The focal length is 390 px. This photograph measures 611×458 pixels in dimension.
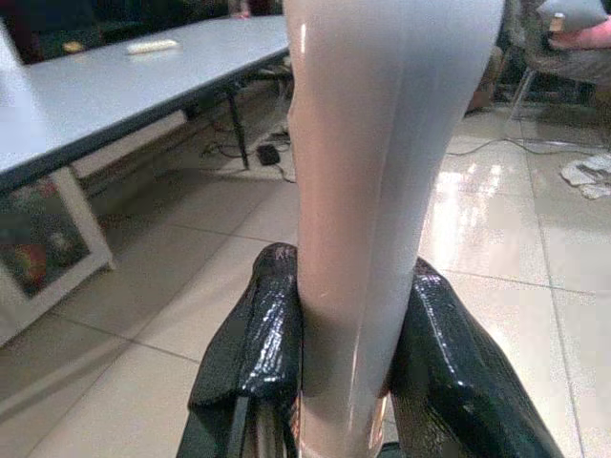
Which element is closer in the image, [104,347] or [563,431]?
[563,431]

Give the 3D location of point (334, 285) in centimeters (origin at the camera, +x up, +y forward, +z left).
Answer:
(-0.9, 6.2, -0.4)

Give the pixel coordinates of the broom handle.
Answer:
[368,190]

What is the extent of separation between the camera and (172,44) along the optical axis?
967mm

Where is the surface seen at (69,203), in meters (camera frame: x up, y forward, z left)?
(0.076, 1.105, 0.676)

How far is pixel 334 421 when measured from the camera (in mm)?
80

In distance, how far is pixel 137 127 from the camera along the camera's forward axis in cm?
50.6

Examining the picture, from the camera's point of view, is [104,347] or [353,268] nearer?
[353,268]

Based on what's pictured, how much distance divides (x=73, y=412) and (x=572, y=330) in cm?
114.1

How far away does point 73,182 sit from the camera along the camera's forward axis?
1103 millimetres

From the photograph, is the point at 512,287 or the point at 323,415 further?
the point at 512,287

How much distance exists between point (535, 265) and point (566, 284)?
0.300 ft

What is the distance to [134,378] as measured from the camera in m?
0.91

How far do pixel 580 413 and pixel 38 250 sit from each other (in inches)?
53.04

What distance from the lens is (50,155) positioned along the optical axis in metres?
0.41

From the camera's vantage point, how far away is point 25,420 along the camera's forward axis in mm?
853

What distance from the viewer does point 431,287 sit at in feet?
0.25
